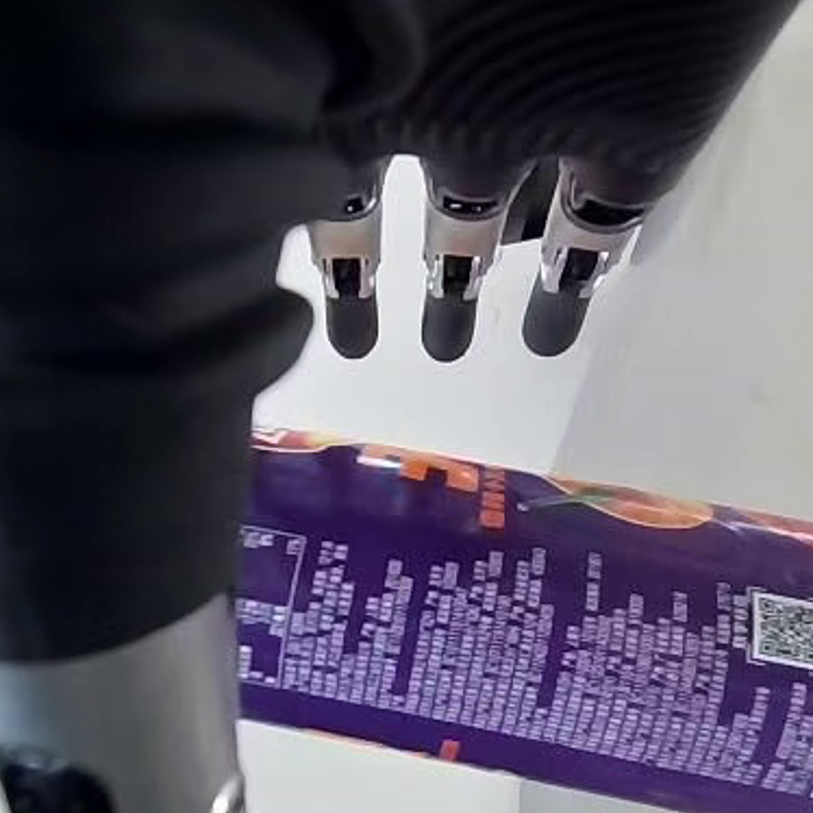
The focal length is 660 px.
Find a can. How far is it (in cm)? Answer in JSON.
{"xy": [624, 661], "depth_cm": 11.0}
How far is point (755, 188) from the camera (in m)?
0.34
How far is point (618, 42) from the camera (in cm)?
6.0
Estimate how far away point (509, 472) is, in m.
0.14
